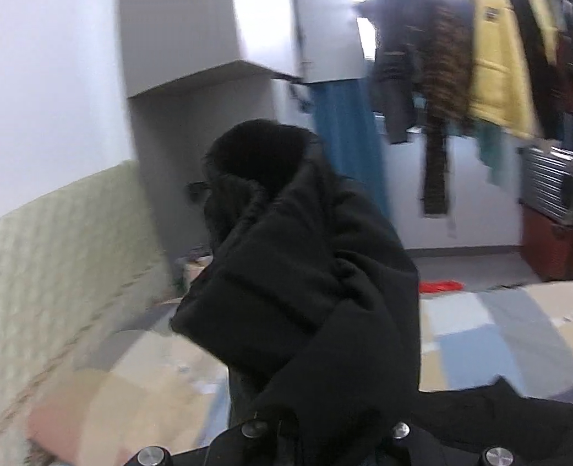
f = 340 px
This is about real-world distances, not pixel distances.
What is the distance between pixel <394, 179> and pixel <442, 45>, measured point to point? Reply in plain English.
The straight-line distance between pixel <394, 179> and pixel <442, 45> is 126.7 cm.

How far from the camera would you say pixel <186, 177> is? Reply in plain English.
By my estimate, pixel <186, 177> is 143.1 cm from the camera.

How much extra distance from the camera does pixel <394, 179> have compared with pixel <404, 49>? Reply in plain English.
From the viewpoint, pixel <394, 179> is farther than pixel <404, 49> by approximately 94.5 cm.

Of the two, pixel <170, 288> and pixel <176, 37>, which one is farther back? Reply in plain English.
Looking at pixel <170, 288> and pixel <176, 37>, the one further back is pixel <170, 288>.

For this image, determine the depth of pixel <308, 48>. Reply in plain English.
The depth of pixel <308, 48> is 181.8 cm.

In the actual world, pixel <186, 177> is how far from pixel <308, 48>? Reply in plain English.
Pixel <186, 177> and pixel <308, 48> are 108.8 cm apart.

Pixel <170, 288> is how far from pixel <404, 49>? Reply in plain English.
Pixel <170, 288> lies at a distance from pixel <404, 49> of about 130.9 cm.

